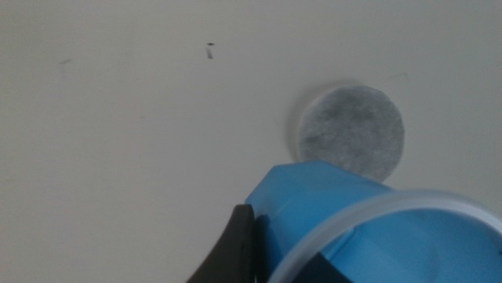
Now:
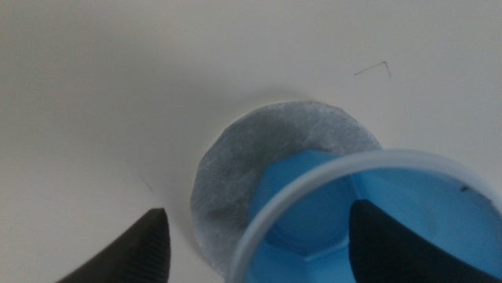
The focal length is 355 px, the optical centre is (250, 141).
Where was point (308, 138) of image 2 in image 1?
[363, 105]
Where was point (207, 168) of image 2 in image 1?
[308, 114]
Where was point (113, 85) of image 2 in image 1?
[268, 67]
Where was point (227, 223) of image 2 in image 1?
[315, 145]
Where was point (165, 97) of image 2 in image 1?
[292, 76]
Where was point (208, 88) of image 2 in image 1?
[314, 74]
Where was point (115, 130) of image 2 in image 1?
[266, 89]
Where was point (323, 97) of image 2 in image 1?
[372, 86]
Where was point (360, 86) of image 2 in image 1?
[391, 84]
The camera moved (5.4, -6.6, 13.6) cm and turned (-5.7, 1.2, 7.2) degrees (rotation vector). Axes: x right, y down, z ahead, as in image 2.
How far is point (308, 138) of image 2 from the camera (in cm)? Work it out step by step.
In image 1: (363, 105)
Lens distortion: small
Without the rotation = (363, 105) rotated by (5.7, -1.2, -7.2) degrees = (349, 56)
Parallax in y = 56 - 138 = -82 px
Pixels from centre = 56 - 141 = -85 px
Depth = (focal length × move down - pixels from centre × move ahead) / parallax = (355 × (-6.6) - (-85) × 13.6) / (-82) = (-2343 - (-1156)) / (-82) = -1187 / (-82) = 14.5 cm
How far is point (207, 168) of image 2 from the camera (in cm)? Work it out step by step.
In image 1: (308, 114)
Lens distortion: small
Without the rotation = (308, 114) rotated by (5.7, -1.2, -7.2) degrees = (295, 72)
Parallax in y = 72 - 168 = -96 px
Pixels from centre = 72 - 141 = -69 px
Depth = (focal length × move down - pixels from centre × move ahead) / parallax = (355 × (-6.6) - (-69) × 13.6) / (-96) = (-2343 - (-938.4)) / (-96) = -1404.6 / (-96) = 14.6 cm
